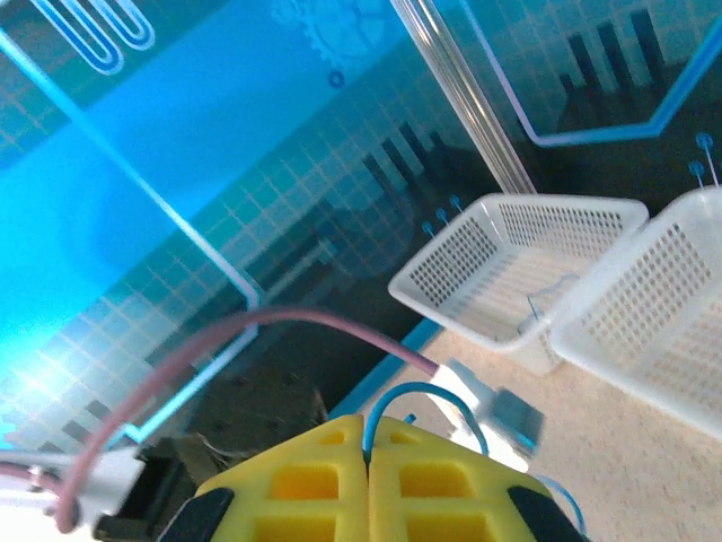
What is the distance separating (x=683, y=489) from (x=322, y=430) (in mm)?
447

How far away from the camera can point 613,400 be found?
48.3 cm

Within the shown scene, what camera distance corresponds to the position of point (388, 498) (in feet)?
0.202

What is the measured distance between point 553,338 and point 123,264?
0.576m

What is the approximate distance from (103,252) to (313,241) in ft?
1.006

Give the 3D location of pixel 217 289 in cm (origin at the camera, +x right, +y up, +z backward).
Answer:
(-22.7, -2.2, -68.8)

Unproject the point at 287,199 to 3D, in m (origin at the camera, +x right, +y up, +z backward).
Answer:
(-0.120, 0.121, -0.701)

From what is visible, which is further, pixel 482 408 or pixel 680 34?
pixel 680 34

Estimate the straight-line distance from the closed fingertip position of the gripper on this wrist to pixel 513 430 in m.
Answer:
0.109

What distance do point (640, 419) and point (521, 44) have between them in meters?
0.512

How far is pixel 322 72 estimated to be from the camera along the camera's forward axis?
682 millimetres

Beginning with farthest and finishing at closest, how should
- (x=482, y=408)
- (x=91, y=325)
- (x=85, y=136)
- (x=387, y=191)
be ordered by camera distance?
(x=387, y=191) > (x=91, y=325) > (x=85, y=136) > (x=482, y=408)

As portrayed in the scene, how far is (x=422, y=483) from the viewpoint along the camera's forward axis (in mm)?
73

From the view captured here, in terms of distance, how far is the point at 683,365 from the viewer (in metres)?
0.458

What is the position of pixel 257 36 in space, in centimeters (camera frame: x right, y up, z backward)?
(-15.3, 34.8, -63.8)

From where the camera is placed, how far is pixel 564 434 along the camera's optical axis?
0.489m

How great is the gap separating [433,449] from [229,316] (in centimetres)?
66.8

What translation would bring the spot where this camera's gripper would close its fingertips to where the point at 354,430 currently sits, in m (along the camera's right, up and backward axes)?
(-0.003, 0.005, 0.010)

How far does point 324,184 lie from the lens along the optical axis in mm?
719

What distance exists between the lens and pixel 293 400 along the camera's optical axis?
0.676ft

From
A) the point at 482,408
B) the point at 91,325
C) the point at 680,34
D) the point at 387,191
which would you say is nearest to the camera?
the point at 482,408

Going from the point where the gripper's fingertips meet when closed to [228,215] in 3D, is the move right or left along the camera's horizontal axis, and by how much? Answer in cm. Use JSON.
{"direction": "left", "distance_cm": 20.6}

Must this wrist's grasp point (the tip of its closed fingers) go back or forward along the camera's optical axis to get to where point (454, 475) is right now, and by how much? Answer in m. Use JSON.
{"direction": "back", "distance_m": 0.021}

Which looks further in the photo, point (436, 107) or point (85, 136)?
point (436, 107)

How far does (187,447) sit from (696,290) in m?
0.554

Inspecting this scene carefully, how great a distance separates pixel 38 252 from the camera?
1.934ft

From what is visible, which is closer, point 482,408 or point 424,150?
point 482,408
